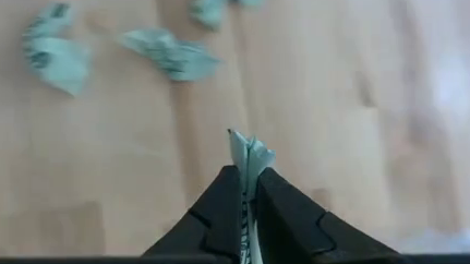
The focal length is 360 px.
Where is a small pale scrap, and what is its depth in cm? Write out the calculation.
Location: (57, 57)
Endpoints: (40, 12), (74, 95)
Size in pixels = √((74 - 40)² + (95 - 12)²) = 90 px
Real size ≈ 4.0 cm
Depth = focal length × real size / size in pixels = 360 × 4.0 / 90 = 16.0 cm
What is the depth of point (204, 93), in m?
0.20
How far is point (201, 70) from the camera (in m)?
0.19
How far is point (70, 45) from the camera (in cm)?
16.2
